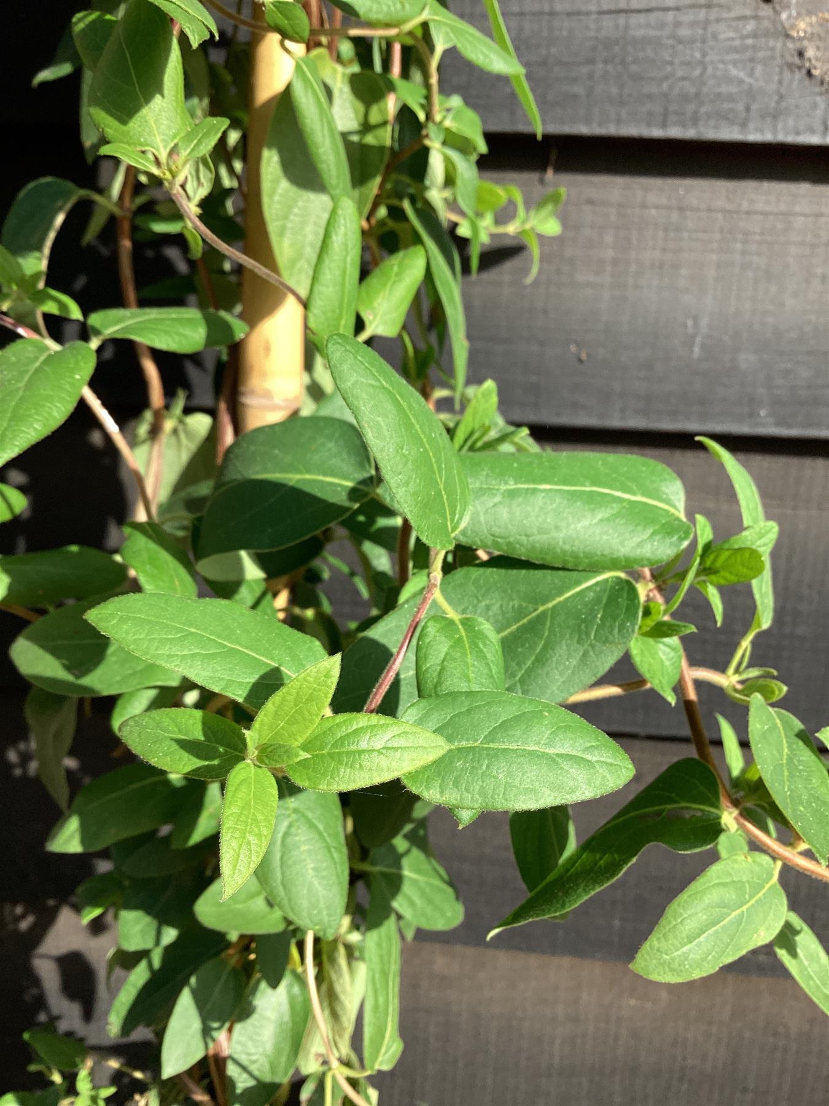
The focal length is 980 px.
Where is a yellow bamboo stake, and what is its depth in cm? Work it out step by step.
Pixel: (263, 298)
Edges: (256, 5), (270, 420)
Apparent size = sqrt((270 - 256)**2 + (420 - 5)**2) = 415 px
True size ~ 13.1 cm
Depth = focal length * true size / apparent size = 980 * 13.1 / 415 = 30.9 cm
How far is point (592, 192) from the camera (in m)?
0.426
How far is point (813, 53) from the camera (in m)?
0.395
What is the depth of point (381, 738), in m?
0.194
